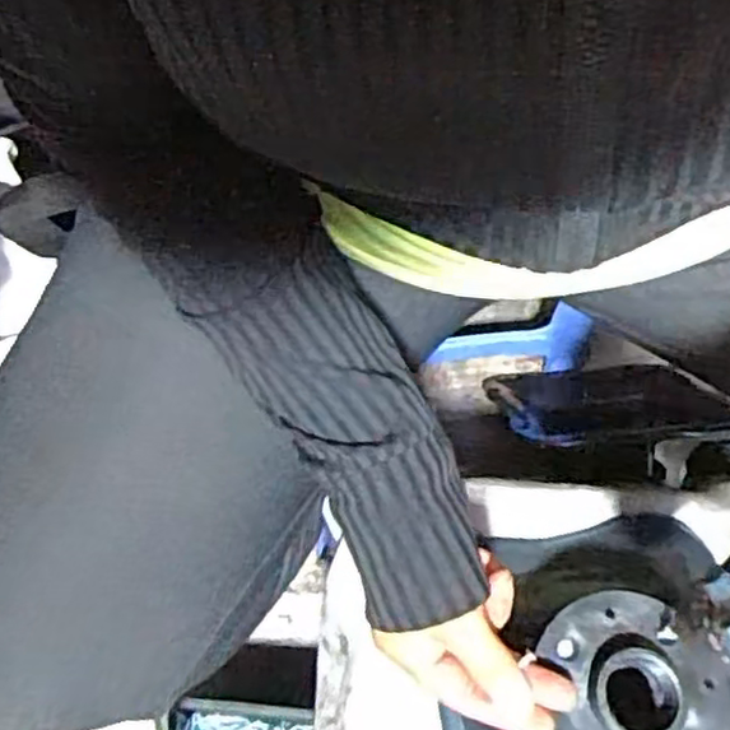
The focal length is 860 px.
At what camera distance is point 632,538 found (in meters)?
0.546

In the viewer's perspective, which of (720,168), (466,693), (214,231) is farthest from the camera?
(466,693)

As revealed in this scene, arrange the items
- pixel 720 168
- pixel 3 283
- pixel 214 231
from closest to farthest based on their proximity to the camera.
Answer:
pixel 720 168
pixel 214 231
pixel 3 283

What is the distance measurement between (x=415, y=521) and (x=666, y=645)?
0.156 metres

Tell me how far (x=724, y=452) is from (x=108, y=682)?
49.2 centimetres

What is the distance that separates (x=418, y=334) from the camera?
0.499 metres

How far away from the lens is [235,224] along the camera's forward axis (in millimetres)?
386

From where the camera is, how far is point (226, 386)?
410 mm

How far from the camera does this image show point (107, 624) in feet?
1.325

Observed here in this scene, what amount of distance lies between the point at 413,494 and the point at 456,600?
5.3 centimetres

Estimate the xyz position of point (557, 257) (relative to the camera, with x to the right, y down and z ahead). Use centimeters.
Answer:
(8.2, -4.7, 36.8)

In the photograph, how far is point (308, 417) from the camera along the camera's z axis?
1.320 feet

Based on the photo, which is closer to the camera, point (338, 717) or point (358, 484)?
point (358, 484)

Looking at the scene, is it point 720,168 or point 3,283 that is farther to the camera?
point 3,283

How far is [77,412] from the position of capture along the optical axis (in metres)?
0.410

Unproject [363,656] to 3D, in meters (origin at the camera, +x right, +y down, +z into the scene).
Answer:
(-0.002, 0.171, 0.527)

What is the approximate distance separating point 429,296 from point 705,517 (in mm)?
226

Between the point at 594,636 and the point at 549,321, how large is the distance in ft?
1.163

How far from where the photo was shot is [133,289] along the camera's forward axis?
0.423 meters

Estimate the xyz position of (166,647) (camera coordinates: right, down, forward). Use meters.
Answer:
(-0.097, 0.135, 0.423)

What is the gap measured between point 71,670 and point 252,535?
10.2 centimetres

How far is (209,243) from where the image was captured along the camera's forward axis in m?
0.385

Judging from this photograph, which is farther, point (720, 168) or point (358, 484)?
point (358, 484)
